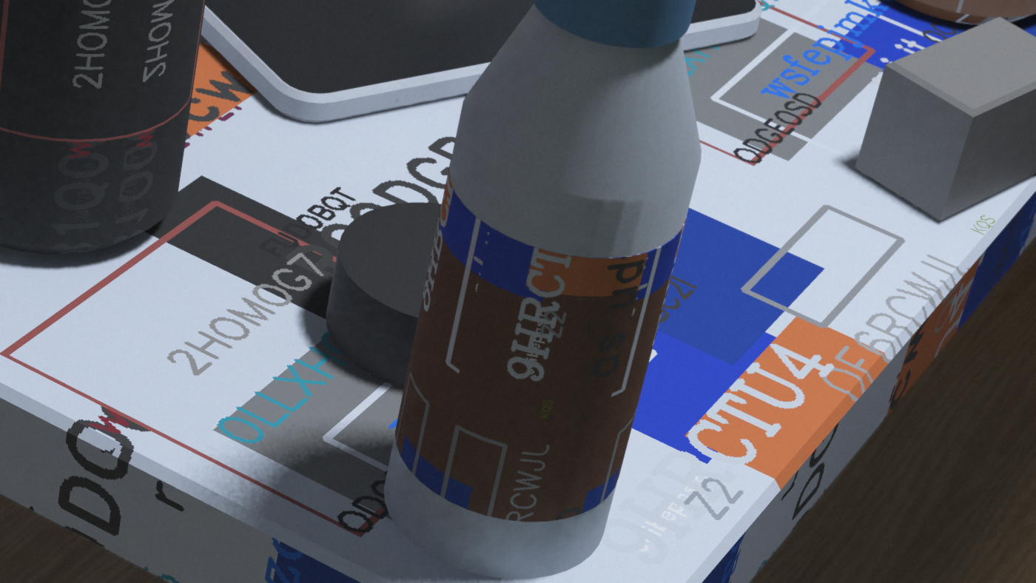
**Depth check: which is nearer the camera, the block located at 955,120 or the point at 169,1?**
point at 169,1

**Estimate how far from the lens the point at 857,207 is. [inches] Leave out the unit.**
29

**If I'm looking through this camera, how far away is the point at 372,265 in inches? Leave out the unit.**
25

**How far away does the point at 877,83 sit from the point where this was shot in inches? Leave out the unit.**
31

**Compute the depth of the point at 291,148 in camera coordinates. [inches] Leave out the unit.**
28

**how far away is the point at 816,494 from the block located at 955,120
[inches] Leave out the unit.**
4

